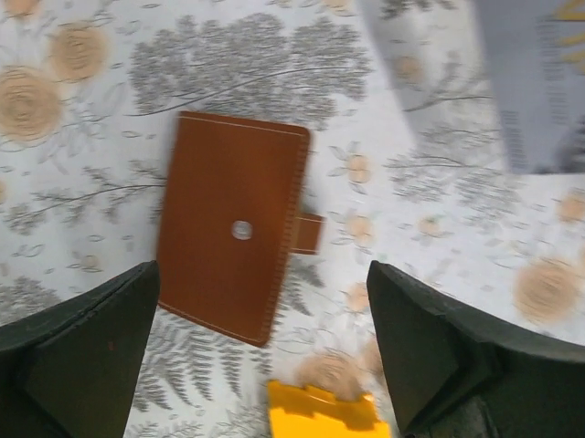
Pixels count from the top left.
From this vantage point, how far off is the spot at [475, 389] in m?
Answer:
The depth is 0.075 metres.
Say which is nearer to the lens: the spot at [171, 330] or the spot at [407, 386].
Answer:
Looks like the spot at [407, 386].
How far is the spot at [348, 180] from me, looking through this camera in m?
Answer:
Looks like 0.229 metres.
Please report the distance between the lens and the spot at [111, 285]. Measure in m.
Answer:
Looks like 0.110 metres.
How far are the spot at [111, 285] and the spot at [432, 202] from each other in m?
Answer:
0.187 metres
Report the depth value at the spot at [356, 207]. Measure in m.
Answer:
Around 0.232 metres.
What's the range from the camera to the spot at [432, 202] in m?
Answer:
Estimated at 0.236 metres.
